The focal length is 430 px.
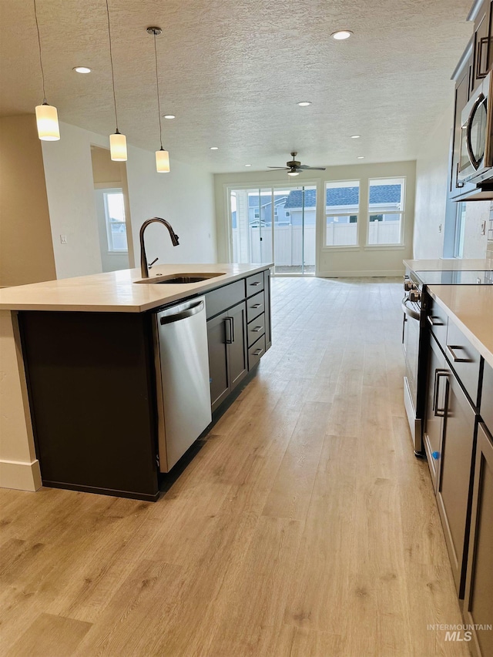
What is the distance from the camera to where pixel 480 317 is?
1.30 metres

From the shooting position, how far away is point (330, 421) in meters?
2.73

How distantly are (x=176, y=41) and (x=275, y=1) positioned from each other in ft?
3.05

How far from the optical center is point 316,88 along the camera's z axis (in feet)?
14.9

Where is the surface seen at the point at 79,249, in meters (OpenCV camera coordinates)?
(-2.32, -1.10, 6.04)

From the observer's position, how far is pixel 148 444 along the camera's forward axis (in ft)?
6.28

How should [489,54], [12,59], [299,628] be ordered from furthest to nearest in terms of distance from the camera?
[12,59] → [489,54] → [299,628]

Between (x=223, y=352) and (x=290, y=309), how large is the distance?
12.5ft

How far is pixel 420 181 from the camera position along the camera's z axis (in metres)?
8.64

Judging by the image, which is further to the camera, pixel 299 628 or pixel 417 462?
pixel 417 462

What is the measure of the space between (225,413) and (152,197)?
5891mm

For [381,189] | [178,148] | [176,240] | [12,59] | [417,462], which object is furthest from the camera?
[381,189]

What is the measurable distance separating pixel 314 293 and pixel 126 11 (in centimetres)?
574

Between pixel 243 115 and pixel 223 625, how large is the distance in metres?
5.53

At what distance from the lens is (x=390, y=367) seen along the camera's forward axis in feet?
12.2

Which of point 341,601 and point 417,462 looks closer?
point 341,601

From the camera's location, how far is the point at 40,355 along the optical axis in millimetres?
1978

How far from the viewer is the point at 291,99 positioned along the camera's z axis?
4.94m

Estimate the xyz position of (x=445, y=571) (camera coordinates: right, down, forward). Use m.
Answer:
(0.68, 0.83, 1.49)

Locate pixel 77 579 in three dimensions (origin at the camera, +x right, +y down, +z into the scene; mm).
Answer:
(-588, 873, 1513)

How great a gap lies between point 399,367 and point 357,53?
271 centimetres

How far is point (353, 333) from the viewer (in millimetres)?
4945

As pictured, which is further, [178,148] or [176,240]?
[178,148]
